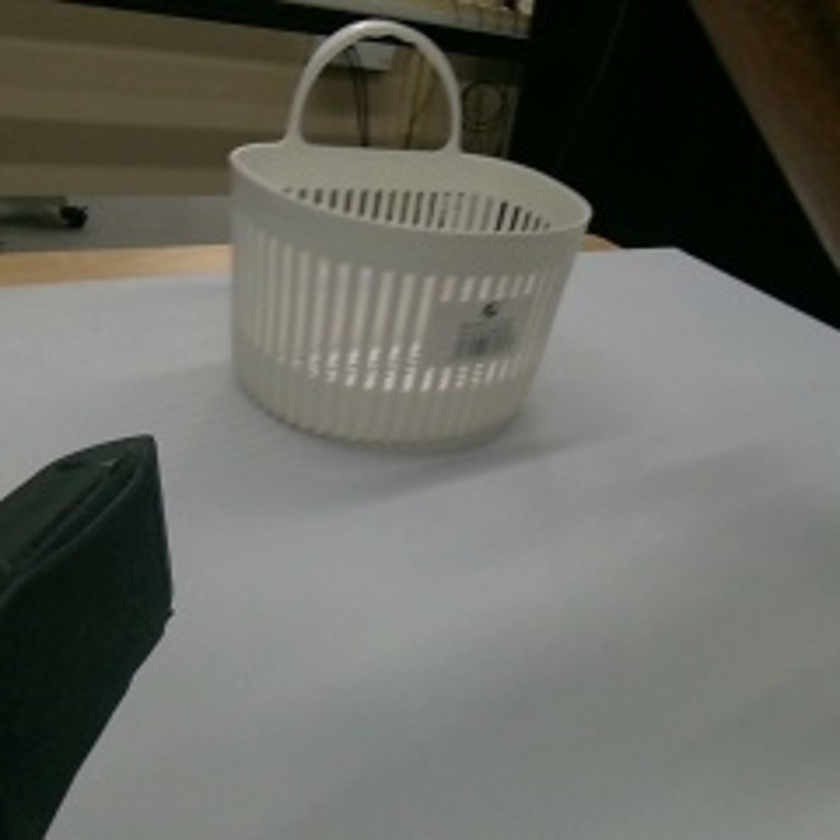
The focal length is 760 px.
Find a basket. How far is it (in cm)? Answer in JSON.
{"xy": [407, 250], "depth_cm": 27.8}
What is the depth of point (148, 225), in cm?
210.6
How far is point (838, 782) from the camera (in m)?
0.224
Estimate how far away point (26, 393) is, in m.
0.317
